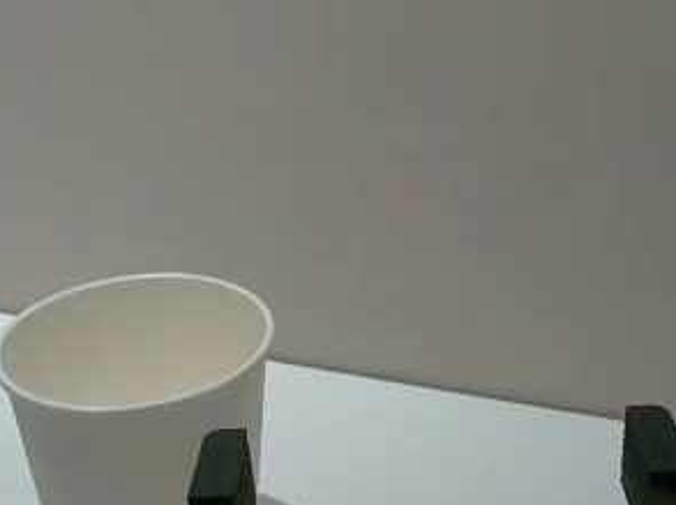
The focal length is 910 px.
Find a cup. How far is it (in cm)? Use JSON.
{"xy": [116, 374], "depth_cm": 33.2}
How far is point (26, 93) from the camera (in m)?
0.479
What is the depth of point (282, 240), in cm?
46.5
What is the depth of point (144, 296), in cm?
33.0
